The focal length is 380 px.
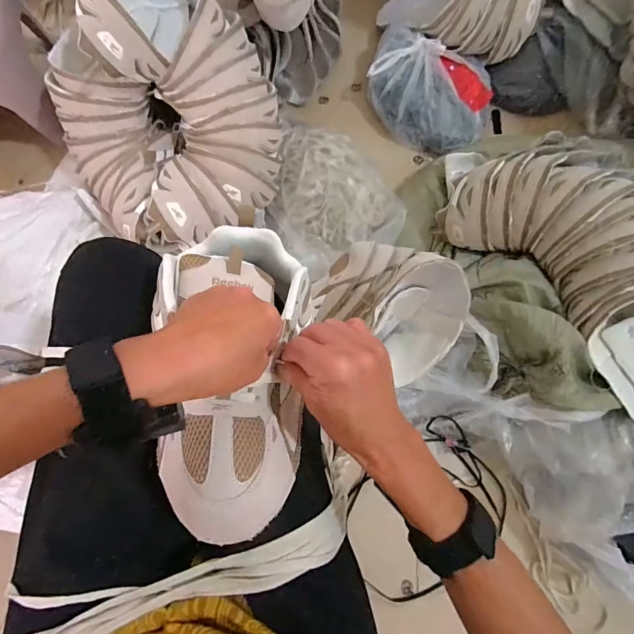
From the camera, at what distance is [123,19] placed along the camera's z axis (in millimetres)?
519

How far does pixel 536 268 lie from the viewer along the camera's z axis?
63.6 cm

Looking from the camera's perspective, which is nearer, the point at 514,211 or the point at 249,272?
the point at 249,272

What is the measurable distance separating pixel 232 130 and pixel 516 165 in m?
0.445

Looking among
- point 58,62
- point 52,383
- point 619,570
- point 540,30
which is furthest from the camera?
point 540,30

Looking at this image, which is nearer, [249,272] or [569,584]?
[249,272]

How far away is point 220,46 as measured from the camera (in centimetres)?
58.4

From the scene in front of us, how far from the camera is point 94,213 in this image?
68.2 centimetres

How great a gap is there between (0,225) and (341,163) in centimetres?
60.5

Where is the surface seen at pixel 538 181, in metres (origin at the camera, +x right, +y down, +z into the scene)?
(0.327, -0.202, 0.593)

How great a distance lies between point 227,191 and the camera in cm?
59.8

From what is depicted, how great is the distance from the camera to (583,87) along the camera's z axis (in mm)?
831

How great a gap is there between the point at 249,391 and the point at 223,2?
28.39 inches

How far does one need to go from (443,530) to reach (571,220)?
536 mm

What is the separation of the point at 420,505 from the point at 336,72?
903 mm

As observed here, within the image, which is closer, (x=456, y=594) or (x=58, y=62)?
(x=456, y=594)

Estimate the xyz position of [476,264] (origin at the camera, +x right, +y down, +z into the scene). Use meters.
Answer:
(0.269, -0.089, 0.672)

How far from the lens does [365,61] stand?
0.870 m

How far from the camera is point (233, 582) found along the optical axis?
0.288 meters

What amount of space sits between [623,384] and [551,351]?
0.549 ft

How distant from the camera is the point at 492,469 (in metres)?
0.713

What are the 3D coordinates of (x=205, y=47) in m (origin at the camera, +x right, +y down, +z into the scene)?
(-0.174, -0.411, 0.575)

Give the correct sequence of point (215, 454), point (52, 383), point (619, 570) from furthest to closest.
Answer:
point (619, 570)
point (215, 454)
point (52, 383)
